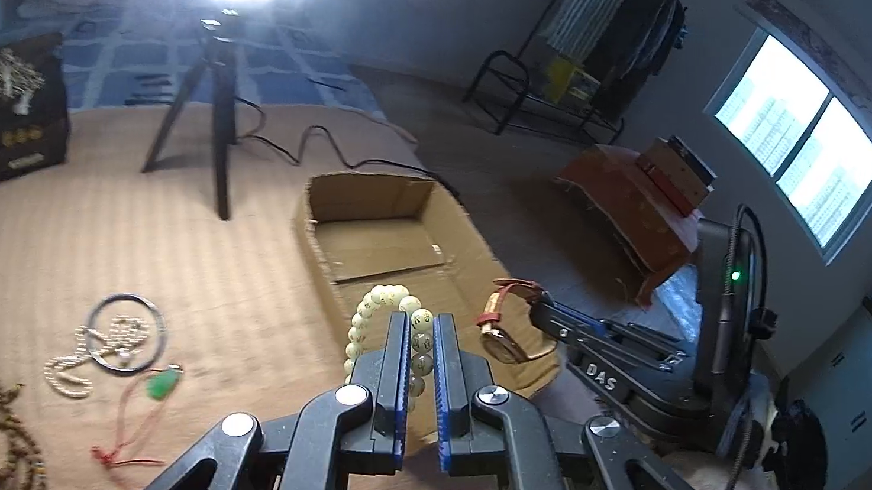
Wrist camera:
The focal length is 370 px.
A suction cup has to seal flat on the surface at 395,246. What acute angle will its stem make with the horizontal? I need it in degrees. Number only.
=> 88
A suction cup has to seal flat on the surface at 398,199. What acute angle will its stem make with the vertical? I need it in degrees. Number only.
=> 85
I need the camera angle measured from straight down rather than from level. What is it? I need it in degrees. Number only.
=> 53
